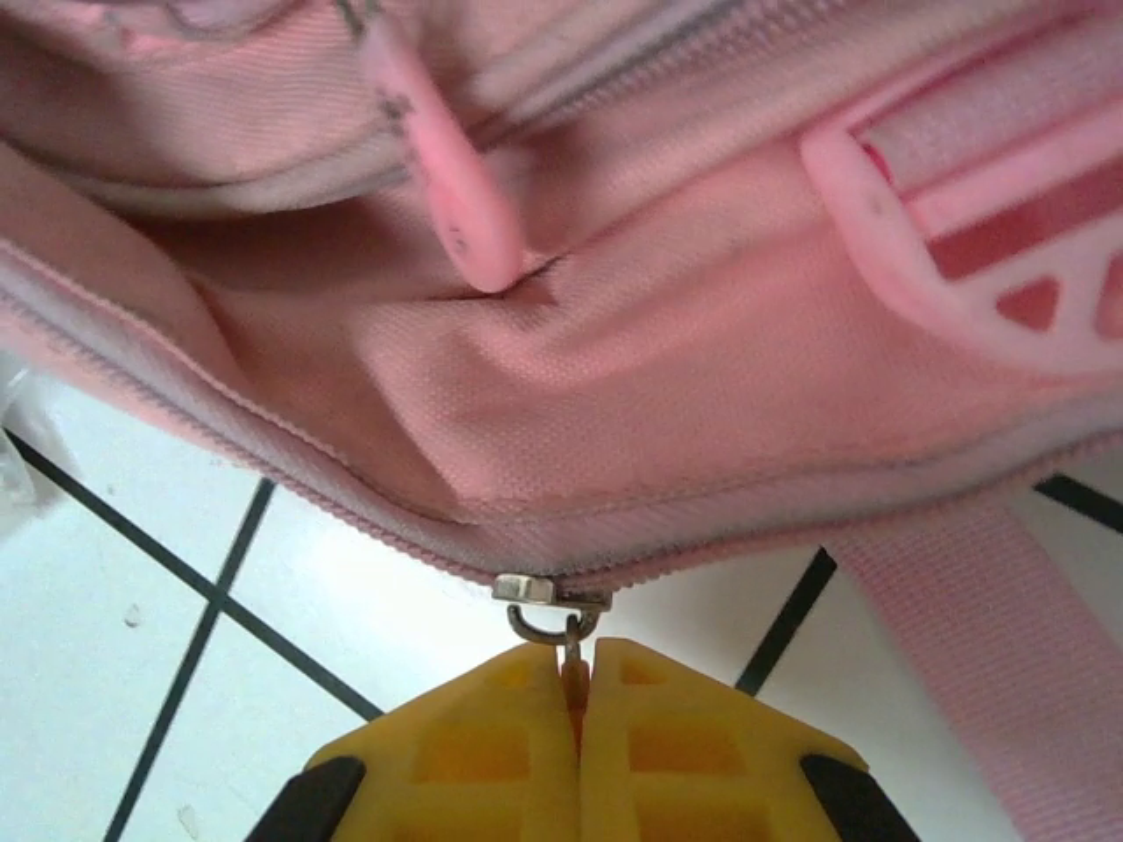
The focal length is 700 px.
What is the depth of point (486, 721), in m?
0.071
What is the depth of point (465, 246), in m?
0.084
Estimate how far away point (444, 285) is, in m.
0.103
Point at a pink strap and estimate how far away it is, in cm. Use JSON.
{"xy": [983, 606], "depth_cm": 10.4}
